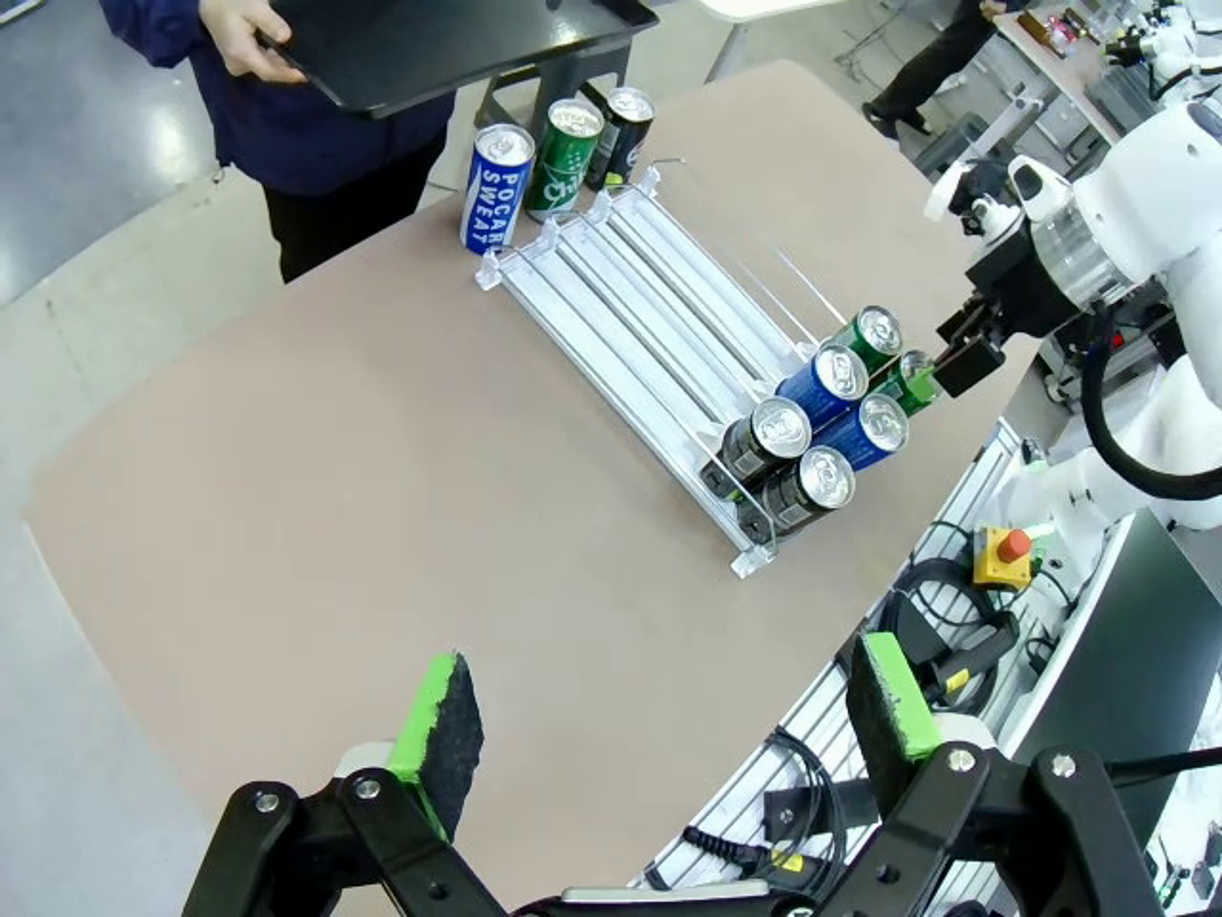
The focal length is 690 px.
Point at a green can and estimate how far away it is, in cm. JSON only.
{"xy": [871, 335], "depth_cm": 57.3}
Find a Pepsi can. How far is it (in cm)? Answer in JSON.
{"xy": [499, 180], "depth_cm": 56.3}
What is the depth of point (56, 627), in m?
1.090
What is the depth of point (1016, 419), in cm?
209.9
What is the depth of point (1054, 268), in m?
0.409
